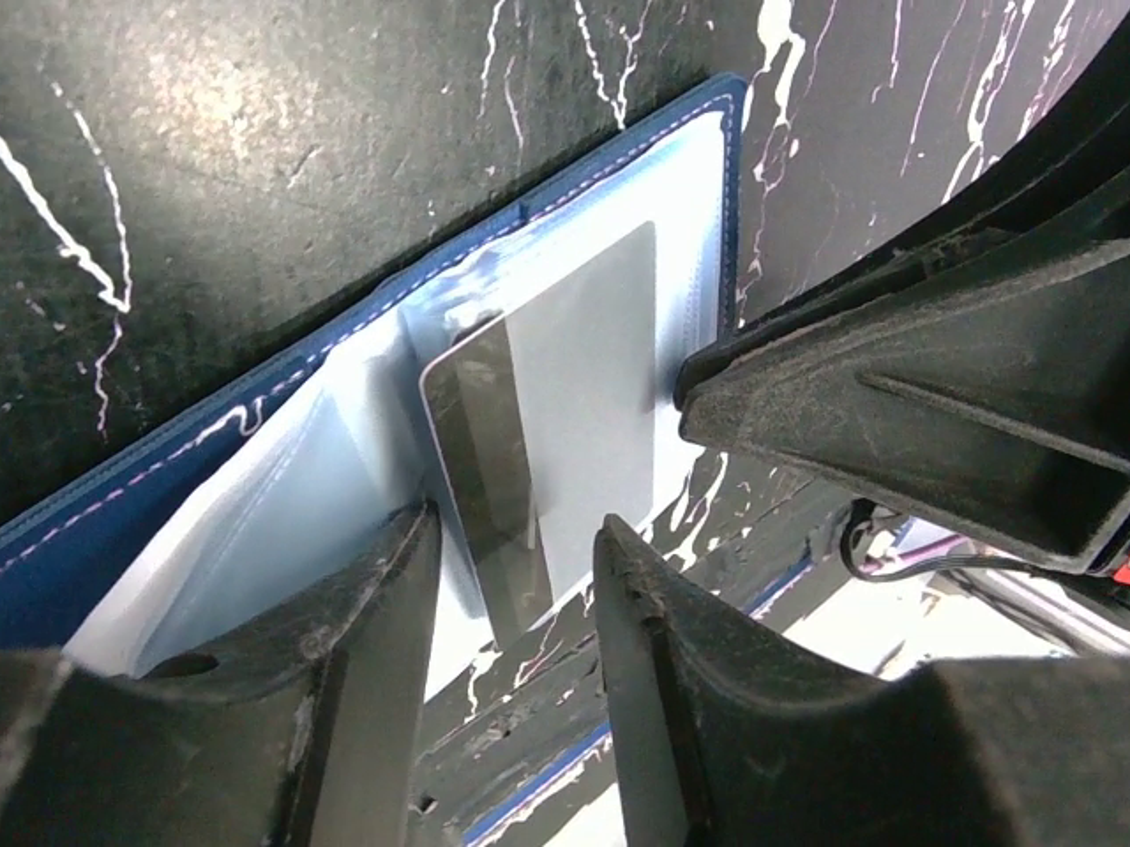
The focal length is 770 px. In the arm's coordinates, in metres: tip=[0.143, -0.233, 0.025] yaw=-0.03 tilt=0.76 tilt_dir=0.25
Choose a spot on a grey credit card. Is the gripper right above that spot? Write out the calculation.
Grey credit card: at (542, 389)
Where the gripper would land: (486, 503)
Offset right in the picture ≈ 0.015 m
Offset up in the picture ≈ 0.020 m
Picture right, in the arm's axes = (cos(yaw), sin(yaw)) = (cos(-0.03), sin(-0.03)) = (1.000, -0.030)
Picture up, in the arm's axes = (-sin(yaw), cos(yaw)) = (0.030, 1.000)
Move = offset right * picture right + offset up * picture up = 0.015 * (1.000, -0.030) + 0.020 * (0.030, 1.000) = (0.016, 0.020) m
Target = tip + move = (0.143, -0.233) + (0.016, 0.020) = (0.159, -0.213) m
Distance to move = sqrt(0.016^2 + 0.020^2) = 0.026 m
Lined up (within 0.02 m)? 0.026 >= 0.02, so no
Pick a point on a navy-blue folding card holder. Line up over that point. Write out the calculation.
Navy-blue folding card holder: at (13, 595)
Where the gripper would land: (486, 503)
Offset right in the picture ≈ -0.076 m
Offset up in the picture ≈ 0.030 m (as if seen from straight overhead; perspective puts the point's pixel below the landing spot)
Picture right, in the arm's axes = (cos(yaw), sin(yaw)) = (cos(-0.03), sin(-0.03)) = (1.000, -0.030)
Picture up, in the arm's axes = (-sin(yaw), cos(yaw)) = (0.030, 1.000)
Move = offset right * picture right + offset up * picture up = -0.076 * (1.000, -0.030) + 0.030 * (0.030, 1.000) = (-0.075, 0.032) m
Target = tip + move = (0.143, -0.233) + (-0.075, 0.032) = (0.068, -0.201) m
Distance to move = sqrt((-0.075)^2 + 0.032^2) = 0.082 m
Lined up before the move (within 0.02 m)? 0.082 >= 0.02, so no
